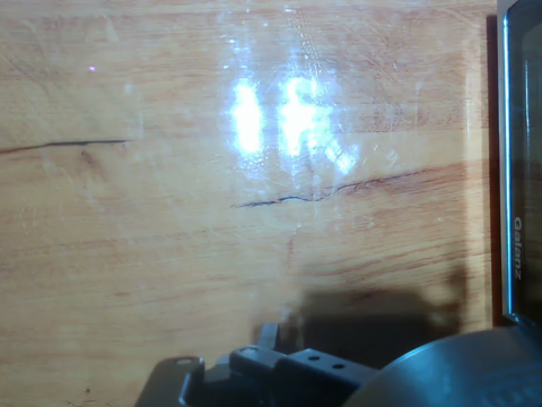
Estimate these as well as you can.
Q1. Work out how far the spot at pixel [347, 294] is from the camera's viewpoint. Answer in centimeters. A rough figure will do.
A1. 43 centimeters

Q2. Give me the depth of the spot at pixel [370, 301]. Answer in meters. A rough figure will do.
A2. 0.42 meters

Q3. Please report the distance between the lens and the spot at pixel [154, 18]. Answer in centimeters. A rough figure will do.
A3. 43 centimeters

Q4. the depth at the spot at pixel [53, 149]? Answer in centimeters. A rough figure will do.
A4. 44 centimeters

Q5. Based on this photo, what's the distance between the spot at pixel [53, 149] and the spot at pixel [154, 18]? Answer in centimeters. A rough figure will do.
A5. 14 centimeters

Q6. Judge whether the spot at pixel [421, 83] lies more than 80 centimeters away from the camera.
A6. no

